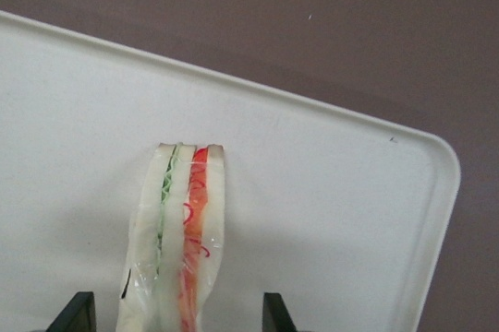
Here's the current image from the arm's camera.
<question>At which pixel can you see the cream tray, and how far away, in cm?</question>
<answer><20, 148>, 24.0 centimeters</answer>
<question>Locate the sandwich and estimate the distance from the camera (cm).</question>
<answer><177, 239>, 19.4 centimeters</answer>
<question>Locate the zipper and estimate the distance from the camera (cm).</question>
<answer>This photo doesn't show any zipper.</answer>
